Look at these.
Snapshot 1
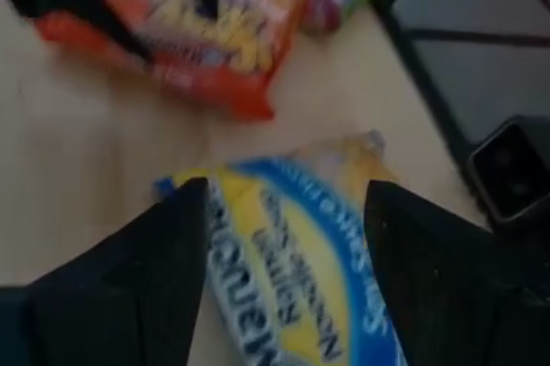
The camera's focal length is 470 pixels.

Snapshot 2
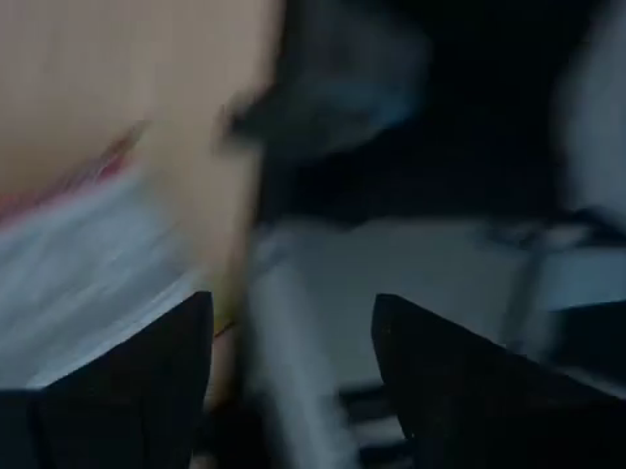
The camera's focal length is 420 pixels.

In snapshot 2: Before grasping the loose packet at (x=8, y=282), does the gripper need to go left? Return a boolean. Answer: True
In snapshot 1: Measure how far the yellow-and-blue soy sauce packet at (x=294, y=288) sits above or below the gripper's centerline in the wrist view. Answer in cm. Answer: 7 down
